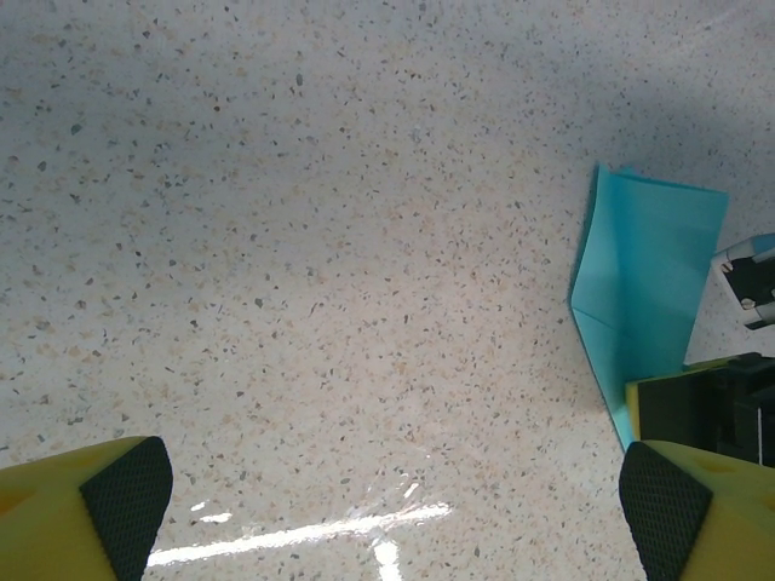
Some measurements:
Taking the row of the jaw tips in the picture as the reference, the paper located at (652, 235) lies above it.
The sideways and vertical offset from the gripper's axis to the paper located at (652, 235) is 6.9 inches to the right and 1.6 inches down.
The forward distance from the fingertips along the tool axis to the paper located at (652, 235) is 9.4 inches.
